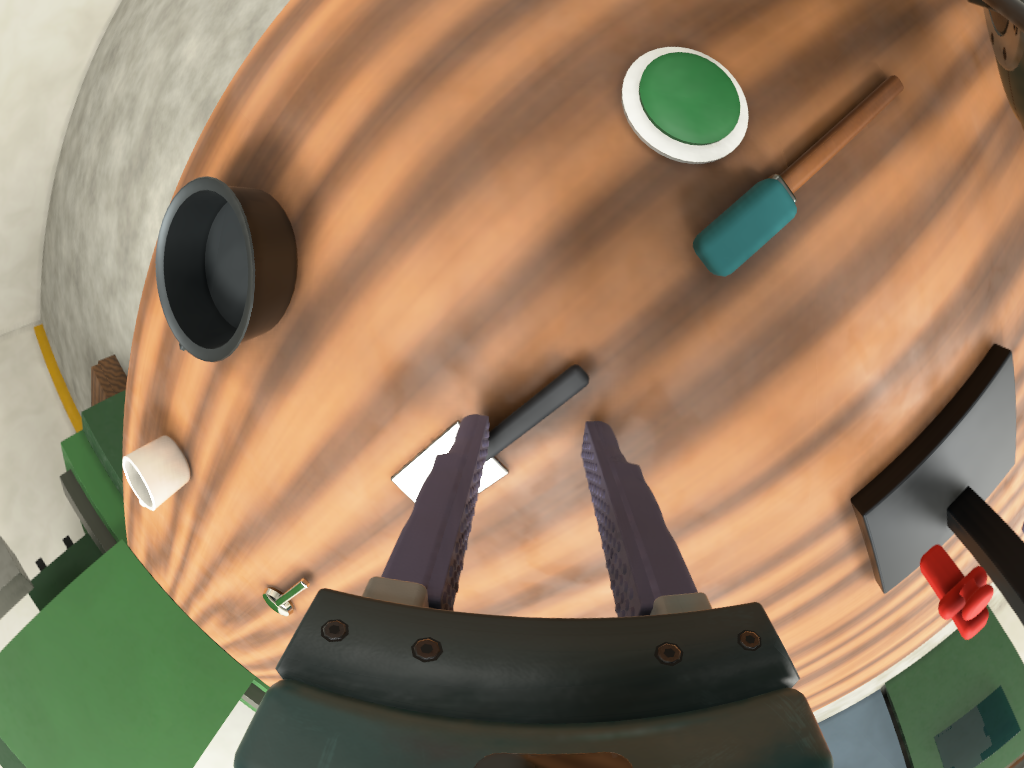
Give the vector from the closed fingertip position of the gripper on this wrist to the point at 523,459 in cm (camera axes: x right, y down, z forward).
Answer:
(-0.5, 1.3, 1.5)

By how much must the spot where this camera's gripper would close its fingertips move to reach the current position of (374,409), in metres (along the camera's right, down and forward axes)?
(-0.080, -0.009, 0.021)

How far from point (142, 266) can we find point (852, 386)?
7.239 ft

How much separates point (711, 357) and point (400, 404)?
0.144 m

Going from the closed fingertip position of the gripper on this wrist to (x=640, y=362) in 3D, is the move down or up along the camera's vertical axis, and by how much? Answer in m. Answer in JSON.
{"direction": "up", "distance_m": 0.031}

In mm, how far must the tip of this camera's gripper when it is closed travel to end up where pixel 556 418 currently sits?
13

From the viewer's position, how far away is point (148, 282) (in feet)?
0.643

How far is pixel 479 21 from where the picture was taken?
11.4 centimetres

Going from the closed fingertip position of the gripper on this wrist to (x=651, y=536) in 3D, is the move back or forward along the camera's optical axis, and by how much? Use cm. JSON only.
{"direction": "back", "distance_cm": 7.7}

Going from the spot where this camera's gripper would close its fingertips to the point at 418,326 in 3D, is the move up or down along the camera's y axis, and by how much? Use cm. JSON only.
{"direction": "up", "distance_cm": 4.8}

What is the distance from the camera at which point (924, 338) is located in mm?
118

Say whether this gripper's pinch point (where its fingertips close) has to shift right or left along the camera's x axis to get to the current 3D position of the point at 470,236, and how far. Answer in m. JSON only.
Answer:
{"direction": "left", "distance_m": 0.027}

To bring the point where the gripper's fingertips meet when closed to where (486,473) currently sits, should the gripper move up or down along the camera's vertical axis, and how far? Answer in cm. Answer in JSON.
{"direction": "down", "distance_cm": 2.1}

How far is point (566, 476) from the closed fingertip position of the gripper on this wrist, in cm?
3.0

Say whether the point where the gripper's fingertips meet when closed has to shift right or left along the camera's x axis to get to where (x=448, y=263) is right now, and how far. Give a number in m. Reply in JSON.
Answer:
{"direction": "left", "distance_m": 0.037}

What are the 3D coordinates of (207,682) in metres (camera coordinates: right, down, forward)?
(-1.189, 1.165, 0.849)

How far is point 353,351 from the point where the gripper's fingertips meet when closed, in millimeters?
97

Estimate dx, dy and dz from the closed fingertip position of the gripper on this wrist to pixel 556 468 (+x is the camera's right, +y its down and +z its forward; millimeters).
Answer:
(11, 18, 13)

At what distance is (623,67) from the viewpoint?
0.114 meters

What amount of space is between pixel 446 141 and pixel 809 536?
0.278 meters
